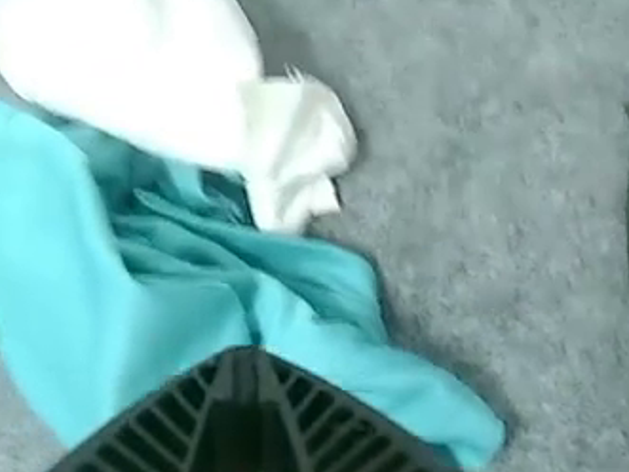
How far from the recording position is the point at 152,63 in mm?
337

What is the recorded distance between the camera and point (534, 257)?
0.305m

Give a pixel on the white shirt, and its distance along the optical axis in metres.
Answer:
[151,44], 0.341 metres

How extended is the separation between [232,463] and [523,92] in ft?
0.813

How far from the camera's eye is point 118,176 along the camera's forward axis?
1.131 ft

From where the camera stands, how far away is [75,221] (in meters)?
0.306

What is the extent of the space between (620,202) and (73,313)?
0.194 meters

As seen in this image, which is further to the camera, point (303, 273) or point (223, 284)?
point (303, 273)

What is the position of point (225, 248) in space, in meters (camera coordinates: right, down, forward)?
(-0.034, 0.005, 0.326)

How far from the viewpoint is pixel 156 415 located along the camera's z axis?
112 mm

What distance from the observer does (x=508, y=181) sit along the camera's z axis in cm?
32.0

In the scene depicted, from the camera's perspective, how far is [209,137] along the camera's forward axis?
1.051 ft

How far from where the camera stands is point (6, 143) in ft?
1.153

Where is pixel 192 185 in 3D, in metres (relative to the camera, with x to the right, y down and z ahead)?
(-0.047, -0.019, 0.330)

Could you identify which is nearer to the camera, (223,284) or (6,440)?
(223,284)

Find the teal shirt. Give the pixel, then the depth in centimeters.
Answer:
[122,280], 27.6 centimeters

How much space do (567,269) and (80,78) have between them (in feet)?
0.687

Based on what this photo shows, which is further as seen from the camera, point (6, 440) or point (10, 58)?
point (10, 58)

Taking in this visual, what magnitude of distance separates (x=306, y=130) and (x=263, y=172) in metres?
0.024
